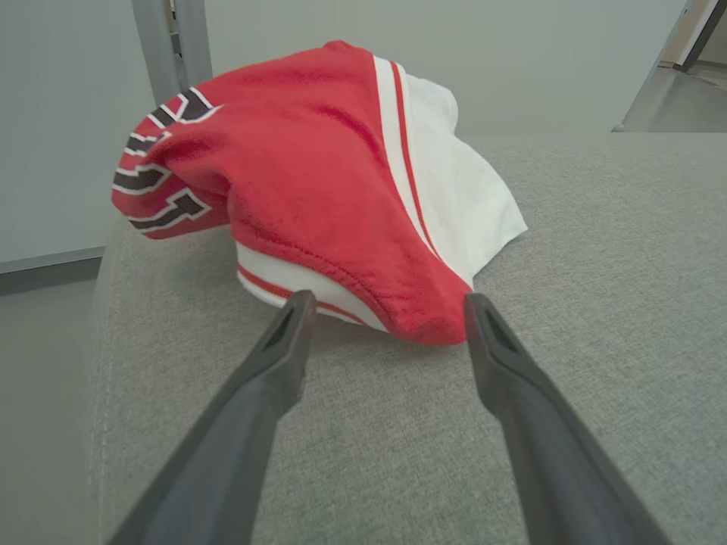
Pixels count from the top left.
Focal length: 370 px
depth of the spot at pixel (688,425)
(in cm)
15.1 cm
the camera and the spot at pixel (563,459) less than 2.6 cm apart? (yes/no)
no
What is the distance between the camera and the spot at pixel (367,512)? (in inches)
5.0 in
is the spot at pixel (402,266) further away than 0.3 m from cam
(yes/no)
no
